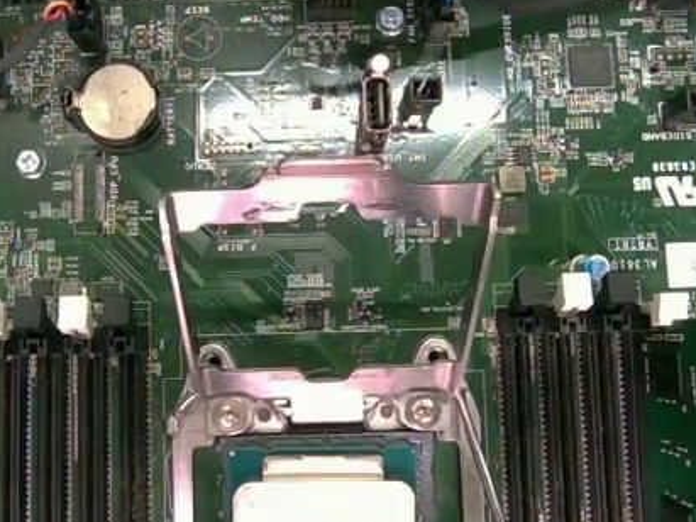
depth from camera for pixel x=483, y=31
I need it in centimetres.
18.3cm

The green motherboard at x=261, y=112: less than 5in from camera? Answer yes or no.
no

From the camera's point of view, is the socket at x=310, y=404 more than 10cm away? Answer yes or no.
yes

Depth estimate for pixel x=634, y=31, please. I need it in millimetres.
185mm

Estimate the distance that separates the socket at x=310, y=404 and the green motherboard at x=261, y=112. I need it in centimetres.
7.6cm

